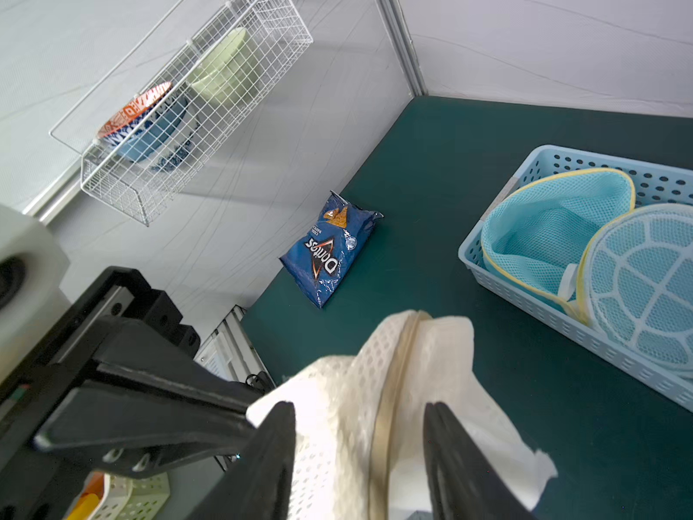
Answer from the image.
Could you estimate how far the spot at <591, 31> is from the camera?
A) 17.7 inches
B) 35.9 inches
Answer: A) 17.7 inches
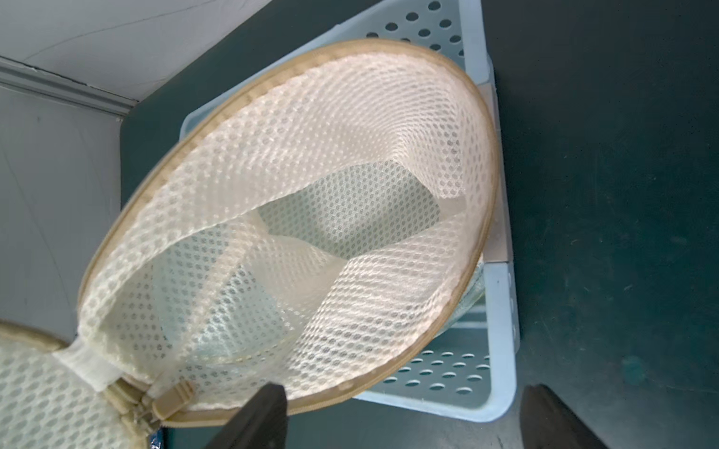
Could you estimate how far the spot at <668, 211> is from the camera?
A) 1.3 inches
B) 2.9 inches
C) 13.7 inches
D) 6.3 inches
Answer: D) 6.3 inches
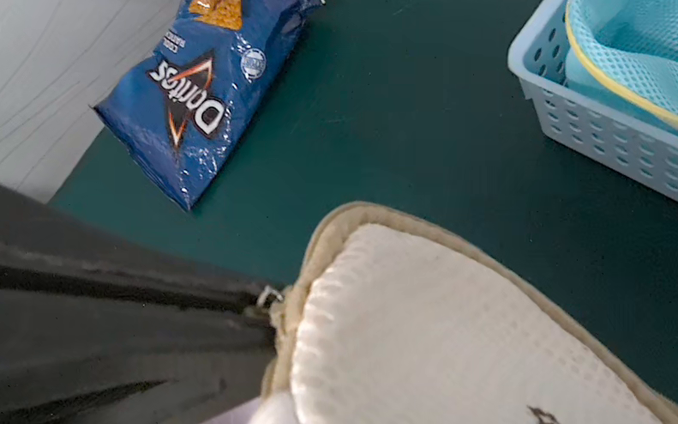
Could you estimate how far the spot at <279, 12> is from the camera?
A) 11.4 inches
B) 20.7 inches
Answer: B) 20.7 inches
